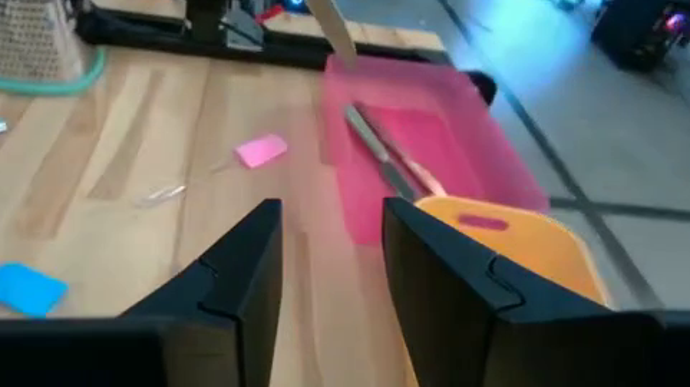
L/R of the utensil at [386, 158] w.r.t. gripper - Right
